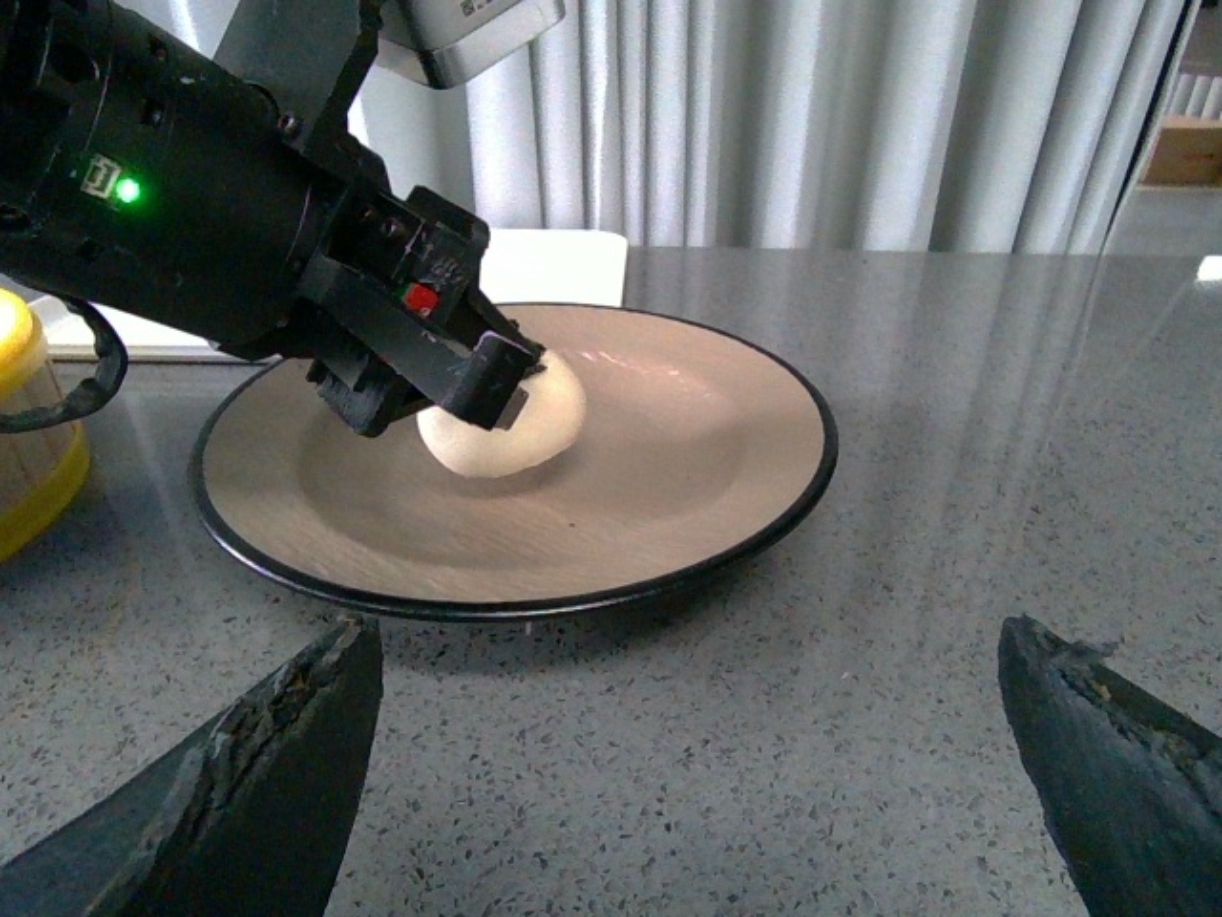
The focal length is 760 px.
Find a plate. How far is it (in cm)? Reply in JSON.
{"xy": [701, 457], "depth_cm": 30.1}
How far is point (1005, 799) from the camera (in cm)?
19.3
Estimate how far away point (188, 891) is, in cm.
6.3
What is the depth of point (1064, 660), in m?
0.087
